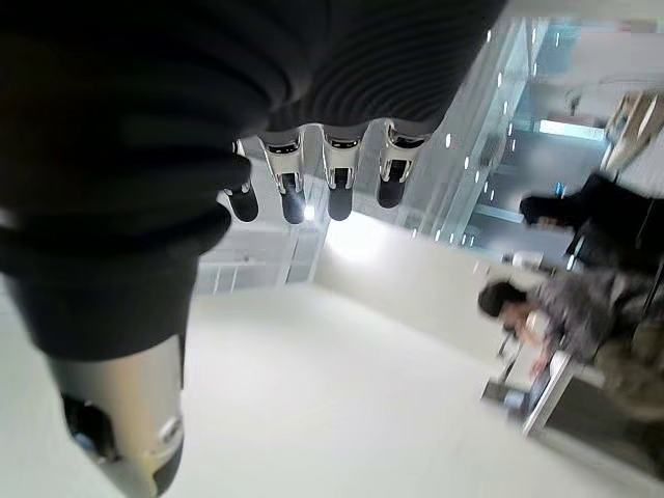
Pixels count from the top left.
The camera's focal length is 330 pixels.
Query: Along the viewing direction, how far away is the surface at x=391, y=48, in centimetres? Use a full sentence.
Result: Seen from the camera, the surface at x=391, y=48 lies at a depth of 6.4 cm.
Query: how much deeper in the frame is the surface at x=251, y=329 than the surface at x=416, y=55
Give it in centimetres. Use a full sentence.
Result: The front-to-back separation from the surface at x=416, y=55 back to the surface at x=251, y=329 is 167.3 cm.
Query: need distance the surface at x=393, y=459 to the surface at x=391, y=48
Give it in centimetres. Use a full sentence.
Result: A string stretched from the surface at x=393, y=459 to the surface at x=391, y=48 would measure 132.0 cm.
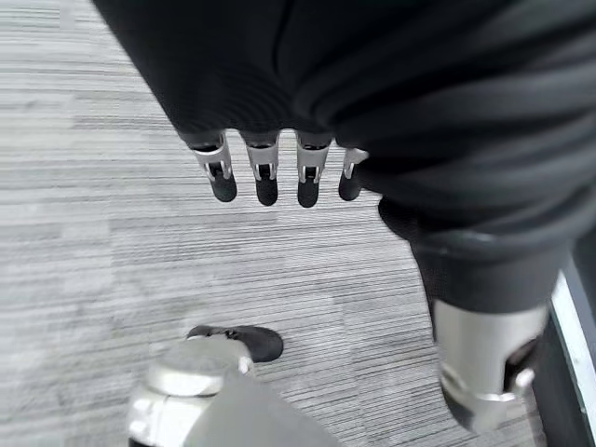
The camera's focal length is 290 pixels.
Query: Along the viewing direction, how far away is the surface at x=497, y=353, in centimetres? Use a full sentence.
Result: Seen from the camera, the surface at x=497, y=353 lies at a depth of 6.8 cm.
Query: how much deeper in the frame is the surface at x=125, y=78 than the surface at x=407, y=182
Give it in centimetres. Use a full sentence.
Result: The front-to-back separation from the surface at x=407, y=182 back to the surface at x=125, y=78 is 61.0 cm.
Query: need distance the surface at x=125, y=78 to the surface at x=185, y=331
Give it in centimetres. Use a full sentence.
Result: A string stretched from the surface at x=125, y=78 to the surface at x=185, y=331 would measure 59.2 cm.
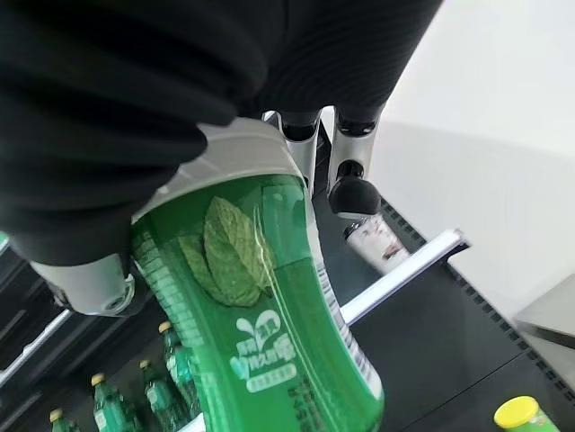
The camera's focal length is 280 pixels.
Query: Along the viewing direction, how far away is the surface at x=359, y=189, in centimetres? Use a full sentence.
Result: Seen from the camera, the surface at x=359, y=189 lies at a depth of 13.1 cm.
Query: need distance the surface at x=302, y=400 to the surface at x=359, y=189
Give it in centimetres. Use a full sentence.
Result: A string stretched from the surface at x=302, y=400 to the surface at x=359, y=189 would measure 9.1 cm.
